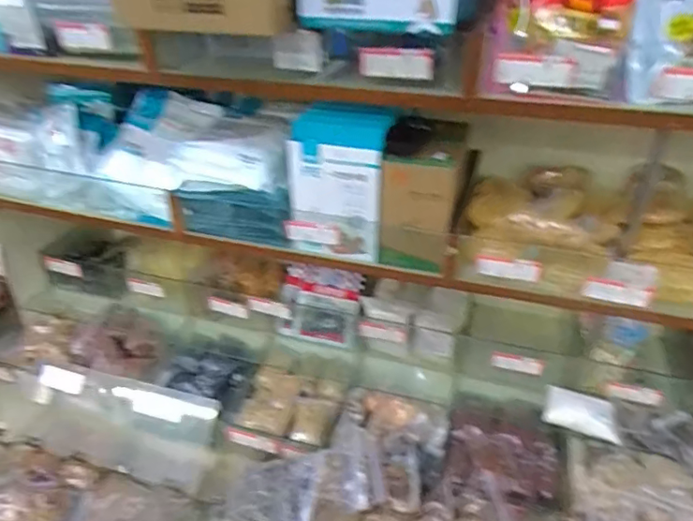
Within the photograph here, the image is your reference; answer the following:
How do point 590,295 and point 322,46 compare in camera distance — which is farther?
point 590,295

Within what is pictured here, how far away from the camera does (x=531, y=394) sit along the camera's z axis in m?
1.03

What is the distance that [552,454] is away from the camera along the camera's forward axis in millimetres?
964

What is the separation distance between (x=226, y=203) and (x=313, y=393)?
0.42 meters

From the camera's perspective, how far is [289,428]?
99.6cm

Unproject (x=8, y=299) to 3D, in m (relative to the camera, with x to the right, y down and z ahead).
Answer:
(-0.801, 0.092, 1.272)

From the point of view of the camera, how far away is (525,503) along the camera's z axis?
0.86 meters

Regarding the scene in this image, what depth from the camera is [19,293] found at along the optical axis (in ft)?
4.40

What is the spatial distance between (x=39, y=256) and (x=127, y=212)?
1.515ft

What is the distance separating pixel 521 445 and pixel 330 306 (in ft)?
1.50

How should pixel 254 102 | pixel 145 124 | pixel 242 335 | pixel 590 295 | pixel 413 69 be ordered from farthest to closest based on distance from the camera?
pixel 242 335 > pixel 145 124 > pixel 254 102 > pixel 590 295 > pixel 413 69

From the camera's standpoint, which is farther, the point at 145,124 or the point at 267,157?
the point at 145,124

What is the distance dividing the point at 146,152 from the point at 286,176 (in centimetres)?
31.9

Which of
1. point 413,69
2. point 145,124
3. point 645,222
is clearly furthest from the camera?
point 145,124

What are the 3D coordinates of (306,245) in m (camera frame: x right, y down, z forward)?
(-0.068, -0.026, 0.912)

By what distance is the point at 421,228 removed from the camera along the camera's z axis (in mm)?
823

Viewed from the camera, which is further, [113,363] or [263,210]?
[113,363]

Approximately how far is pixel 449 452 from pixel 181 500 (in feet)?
1.67

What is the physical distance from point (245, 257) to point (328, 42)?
60.6 centimetres

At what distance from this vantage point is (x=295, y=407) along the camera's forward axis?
1.03m

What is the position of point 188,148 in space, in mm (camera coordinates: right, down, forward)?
(-272, -193, 923)

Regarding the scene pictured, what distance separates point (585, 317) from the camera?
41.21 inches

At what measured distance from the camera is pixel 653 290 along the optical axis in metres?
0.75
